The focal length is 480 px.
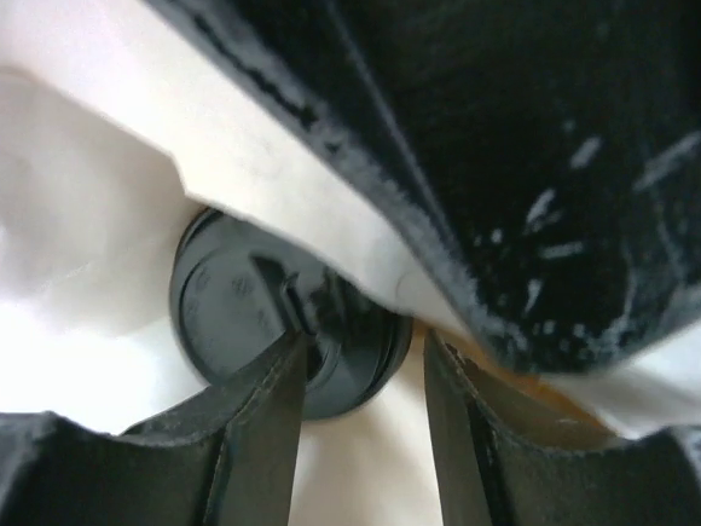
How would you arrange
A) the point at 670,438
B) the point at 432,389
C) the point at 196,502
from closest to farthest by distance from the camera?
the point at 670,438 < the point at 196,502 < the point at 432,389

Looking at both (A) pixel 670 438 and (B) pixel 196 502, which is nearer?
(A) pixel 670 438

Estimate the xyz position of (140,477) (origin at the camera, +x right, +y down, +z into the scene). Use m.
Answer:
(-0.021, 0.022, 0.048)

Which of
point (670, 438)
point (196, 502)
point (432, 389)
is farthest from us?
point (432, 389)

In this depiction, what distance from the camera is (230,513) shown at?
6.7cm

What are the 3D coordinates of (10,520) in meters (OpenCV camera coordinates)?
(-0.023, 0.017, 0.032)

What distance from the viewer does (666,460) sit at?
0.106 feet

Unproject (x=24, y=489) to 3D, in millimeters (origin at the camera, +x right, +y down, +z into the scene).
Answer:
(-23, 16, 33)

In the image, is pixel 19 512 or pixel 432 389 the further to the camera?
pixel 432 389

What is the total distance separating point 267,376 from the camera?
10.0 centimetres

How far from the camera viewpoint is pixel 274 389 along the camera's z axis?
3.82 inches

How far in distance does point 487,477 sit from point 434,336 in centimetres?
6.4

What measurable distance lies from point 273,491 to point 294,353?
35 millimetres

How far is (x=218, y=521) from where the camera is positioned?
0.206 feet

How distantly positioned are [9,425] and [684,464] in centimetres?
4.7

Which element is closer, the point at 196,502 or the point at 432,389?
the point at 196,502

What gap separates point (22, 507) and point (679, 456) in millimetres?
46

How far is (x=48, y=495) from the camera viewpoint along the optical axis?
35 millimetres

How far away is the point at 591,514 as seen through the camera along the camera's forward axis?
0.043 metres

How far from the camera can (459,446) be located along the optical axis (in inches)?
3.49

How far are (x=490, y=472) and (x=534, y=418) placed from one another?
0.042 feet

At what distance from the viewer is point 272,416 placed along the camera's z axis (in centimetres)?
9.5
